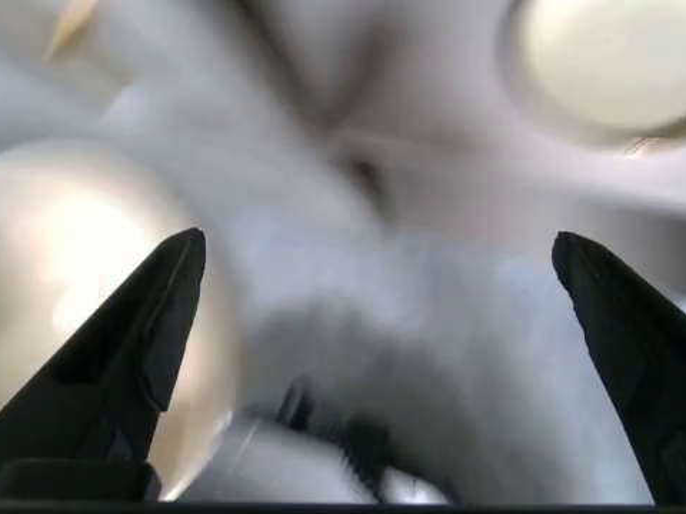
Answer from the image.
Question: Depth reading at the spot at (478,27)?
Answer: 12.2 inches

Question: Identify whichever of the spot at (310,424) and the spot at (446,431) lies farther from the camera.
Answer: the spot at (446,431)

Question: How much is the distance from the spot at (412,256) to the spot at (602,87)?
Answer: 18.7 inches

